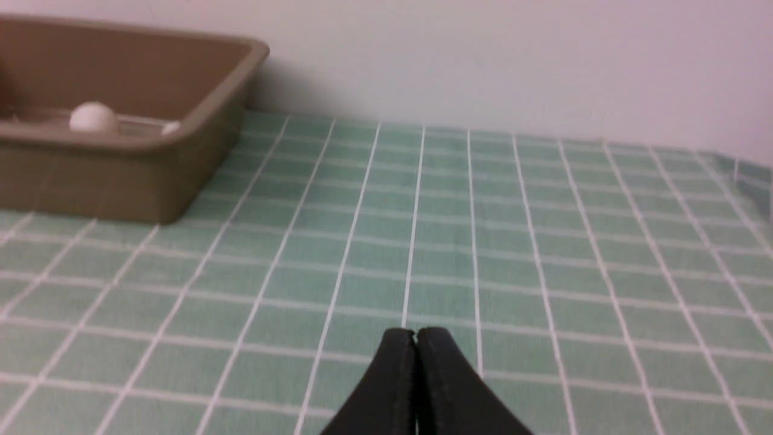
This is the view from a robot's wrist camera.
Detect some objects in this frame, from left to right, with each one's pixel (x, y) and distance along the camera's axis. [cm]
1. white round object: [93, 116]; 48.5 cm
2. brown bin: [178, 98]; 54.3 cm

